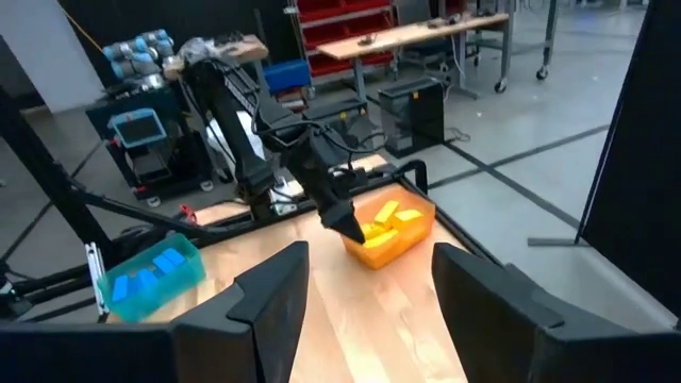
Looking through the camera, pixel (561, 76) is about 371.5 cm away.
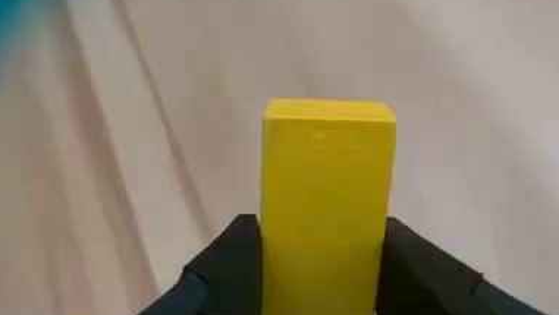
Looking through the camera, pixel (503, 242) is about 23.5 cm away.
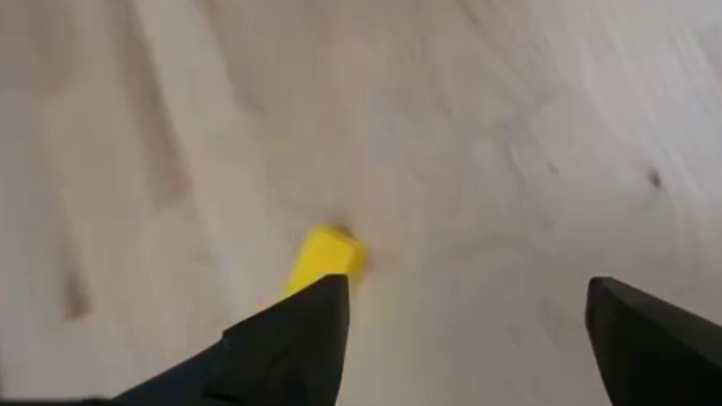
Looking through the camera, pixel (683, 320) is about 7.6 cm away.
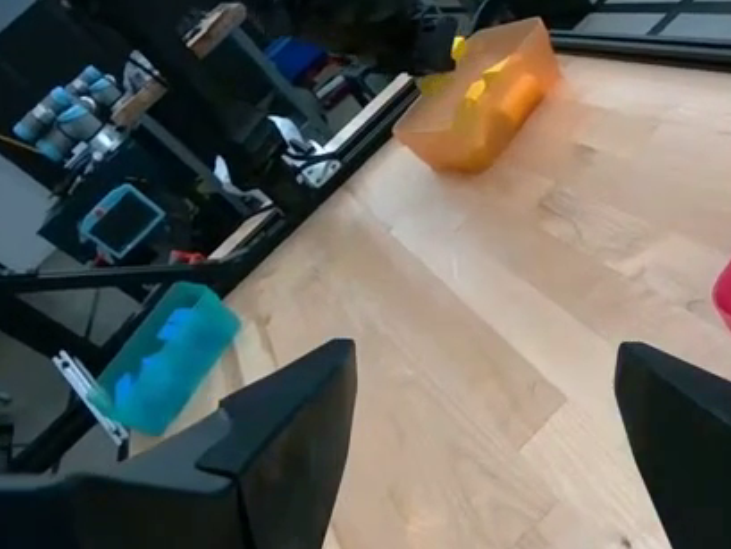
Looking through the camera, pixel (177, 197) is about 297.6 cm away.
